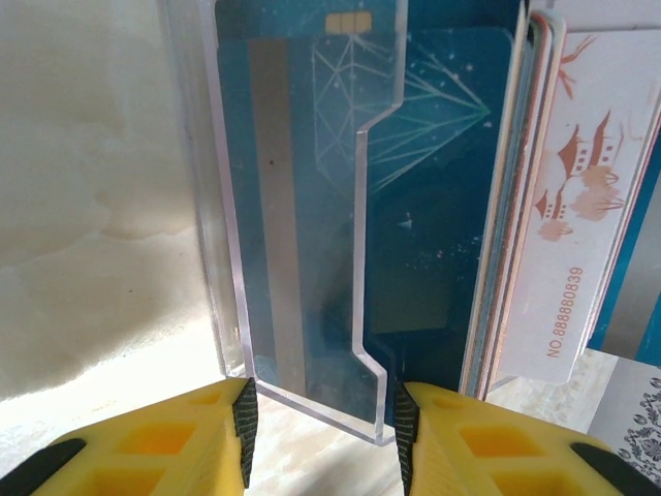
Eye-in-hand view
Is the rack near (301, 311) left or right of the gripper, and by how much? 0.6 centimeters to the left.
Looking at this wrist-camera photo, should the end effector go up or down to be pointed right at the rack near (301, 311)? Up.
Give me the range from the camera to the rack near (301, 311). 8.8 centimeters.
